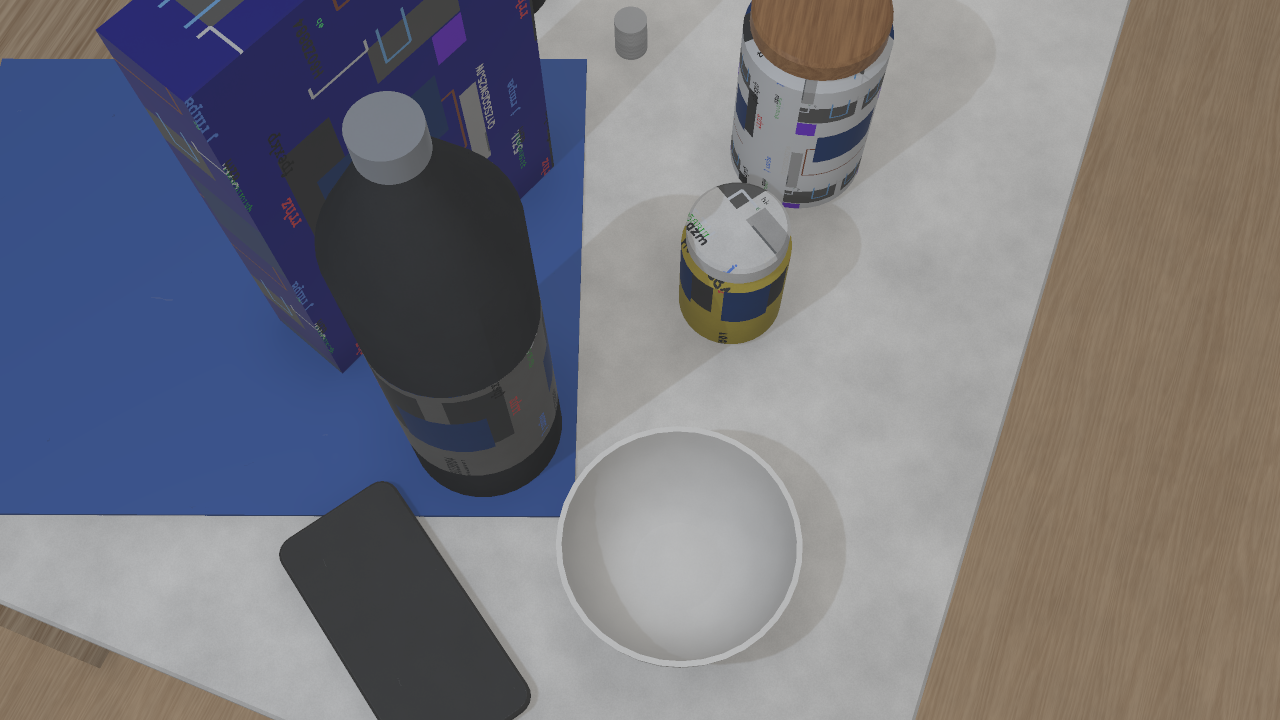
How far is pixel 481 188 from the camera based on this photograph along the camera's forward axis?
507 millimetres

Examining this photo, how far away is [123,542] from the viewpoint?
28.44 inches

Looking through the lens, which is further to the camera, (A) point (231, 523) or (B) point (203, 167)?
(A) point (231, 523)

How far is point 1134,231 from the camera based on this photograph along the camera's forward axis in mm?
1844

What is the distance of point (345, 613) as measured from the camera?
695mm

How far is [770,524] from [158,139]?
46.5cm

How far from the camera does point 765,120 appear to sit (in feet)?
2.378

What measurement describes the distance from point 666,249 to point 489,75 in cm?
17.1

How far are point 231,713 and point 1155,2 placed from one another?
5.591 ft

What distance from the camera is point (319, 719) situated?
2.242 ft

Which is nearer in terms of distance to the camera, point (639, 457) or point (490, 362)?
point (490, 362)

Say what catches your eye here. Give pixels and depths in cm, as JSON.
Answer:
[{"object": "box", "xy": [292, 97], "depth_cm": 55.5}, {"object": "bottle", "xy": [442, 298], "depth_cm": 50.8}]

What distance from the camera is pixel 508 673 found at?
0.681 m

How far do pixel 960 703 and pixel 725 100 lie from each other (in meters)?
1.018

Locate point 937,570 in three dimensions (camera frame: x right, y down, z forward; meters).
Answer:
(0.166, 0.117, 0.712)

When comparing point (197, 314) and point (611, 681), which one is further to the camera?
point (197, 314)

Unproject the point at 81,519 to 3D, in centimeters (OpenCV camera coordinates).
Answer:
(-31.8, 9.1, 72.8)

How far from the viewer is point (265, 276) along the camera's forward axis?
27.01 inches
